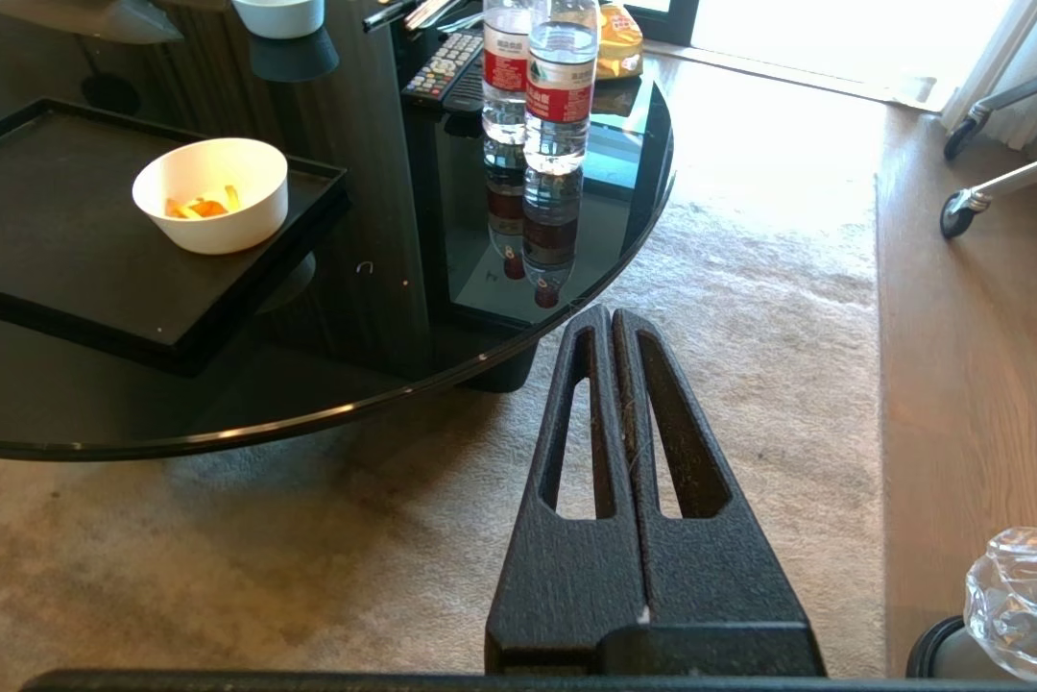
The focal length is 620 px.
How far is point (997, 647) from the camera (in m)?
0.668
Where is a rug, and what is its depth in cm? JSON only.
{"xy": [298, 554], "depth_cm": 79.0}
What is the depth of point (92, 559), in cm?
76.6
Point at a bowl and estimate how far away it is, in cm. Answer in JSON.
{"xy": [234, 161], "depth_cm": 55.7}
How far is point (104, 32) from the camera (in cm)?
76.7
